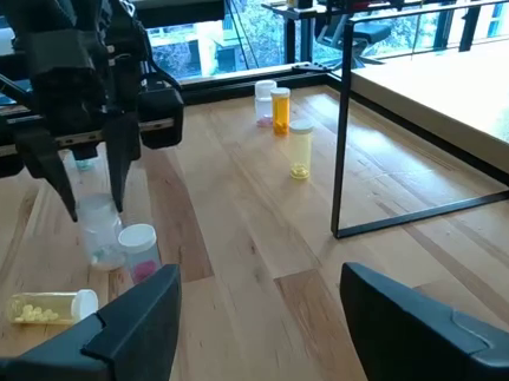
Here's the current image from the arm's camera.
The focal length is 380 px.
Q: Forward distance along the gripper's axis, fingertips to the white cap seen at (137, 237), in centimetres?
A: about 15.0 cm
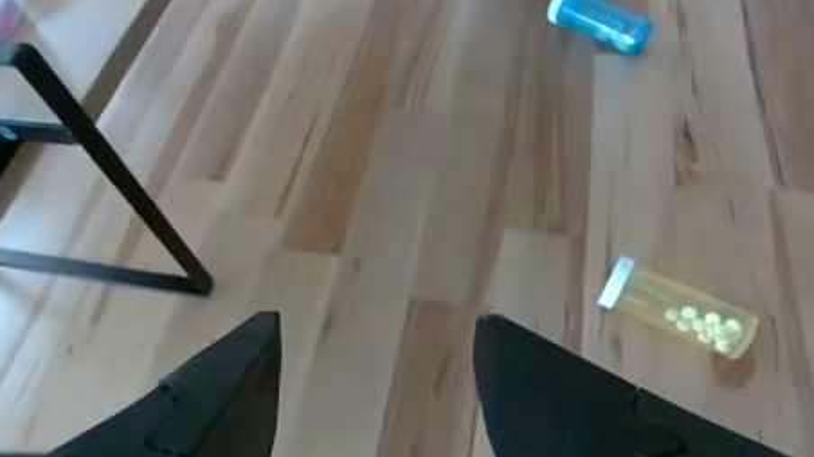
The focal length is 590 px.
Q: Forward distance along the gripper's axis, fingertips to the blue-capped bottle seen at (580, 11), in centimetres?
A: about 31.2 cm
